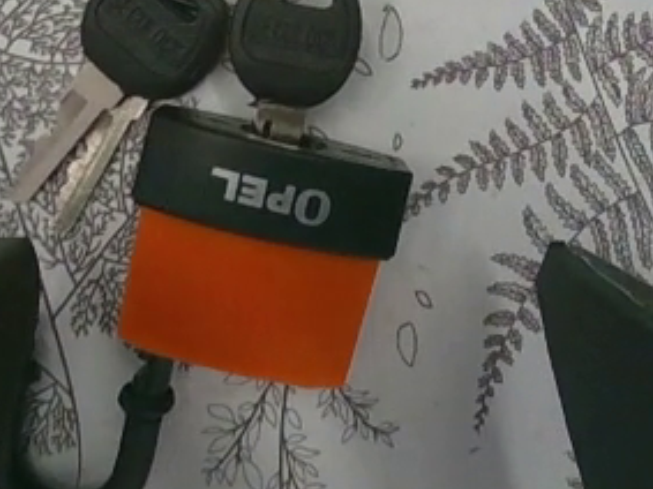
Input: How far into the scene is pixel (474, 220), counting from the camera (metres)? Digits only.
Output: 0.176
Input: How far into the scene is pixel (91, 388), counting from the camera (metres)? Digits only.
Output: 0.176
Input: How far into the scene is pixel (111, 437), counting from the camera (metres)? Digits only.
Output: 0.178
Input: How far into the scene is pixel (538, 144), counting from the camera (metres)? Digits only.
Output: 0.174
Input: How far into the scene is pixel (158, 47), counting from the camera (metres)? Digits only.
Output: 0.152
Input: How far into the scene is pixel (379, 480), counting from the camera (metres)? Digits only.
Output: 0.183
